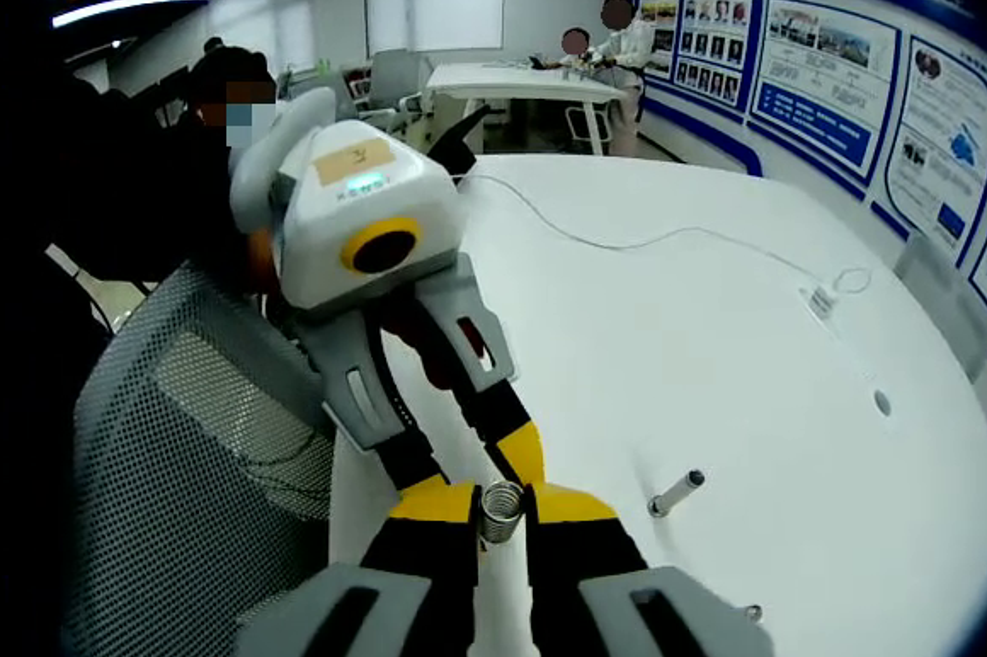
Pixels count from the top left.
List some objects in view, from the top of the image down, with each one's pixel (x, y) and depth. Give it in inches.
white desk: [475, 82]; 68.8 in
gray mesh chair: [393, 94]; 87.9 in
metal cylinder: [502, 501]; 4.7 in
metal cylinder: [662, 504]; 7.7 in

